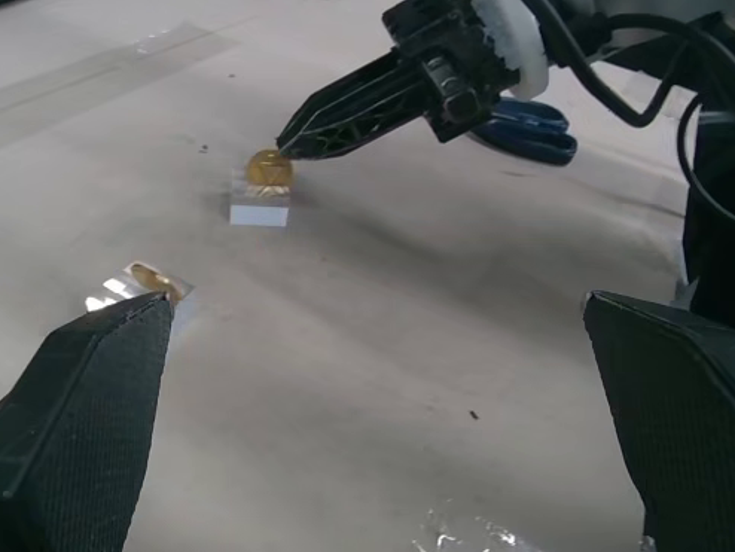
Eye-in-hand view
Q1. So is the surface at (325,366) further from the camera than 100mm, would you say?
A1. Yes

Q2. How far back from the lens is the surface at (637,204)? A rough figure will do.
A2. ~382mm

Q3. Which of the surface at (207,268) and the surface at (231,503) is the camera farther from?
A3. The surface at (207,268)

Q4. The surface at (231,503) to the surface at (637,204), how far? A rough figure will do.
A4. ~315mm

